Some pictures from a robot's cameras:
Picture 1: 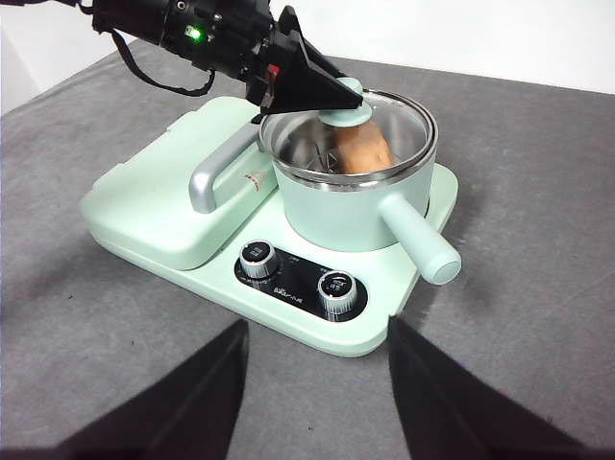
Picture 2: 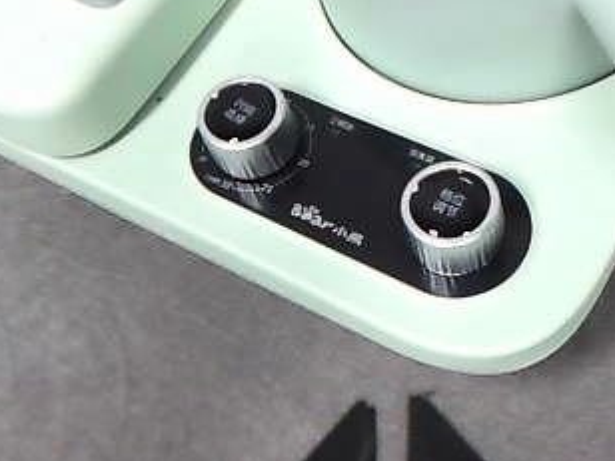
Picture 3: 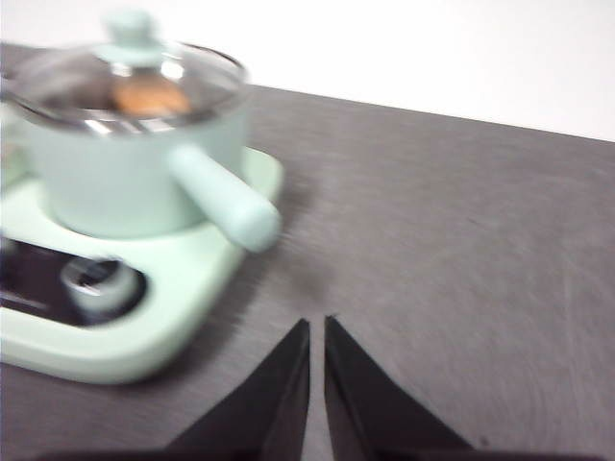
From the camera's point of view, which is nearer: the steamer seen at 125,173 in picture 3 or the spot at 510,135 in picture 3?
the steamer seen at 125,173 in picture 3
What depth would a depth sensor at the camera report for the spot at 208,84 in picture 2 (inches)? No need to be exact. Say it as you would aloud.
fourteen inches
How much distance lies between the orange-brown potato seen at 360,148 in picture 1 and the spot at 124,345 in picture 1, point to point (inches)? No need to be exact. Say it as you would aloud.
twelve inches
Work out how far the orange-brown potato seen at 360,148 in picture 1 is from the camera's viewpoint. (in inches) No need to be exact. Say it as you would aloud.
sixteen inches
